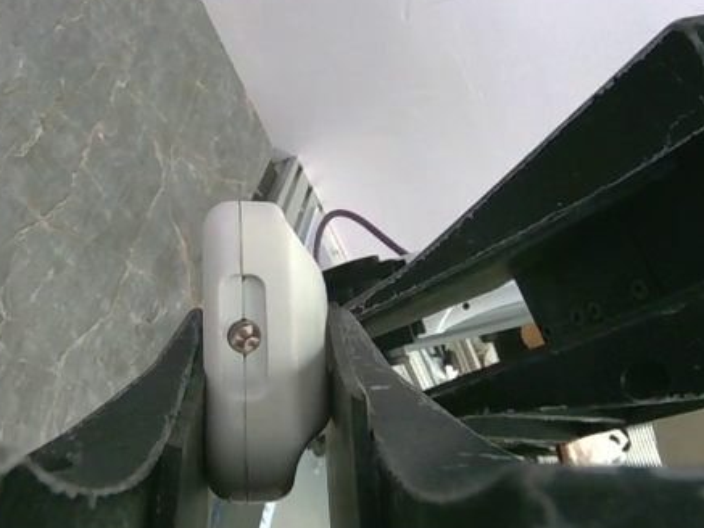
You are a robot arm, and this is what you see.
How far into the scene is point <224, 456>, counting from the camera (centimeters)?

Approx. 10.2cm

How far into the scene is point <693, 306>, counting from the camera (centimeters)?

Approx. 14.2cm

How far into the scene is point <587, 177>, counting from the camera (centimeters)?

Approx. 15.3cm

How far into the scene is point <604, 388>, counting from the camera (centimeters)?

Approx. 15.2cm

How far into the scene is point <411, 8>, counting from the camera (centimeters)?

Approx. 74.3cm

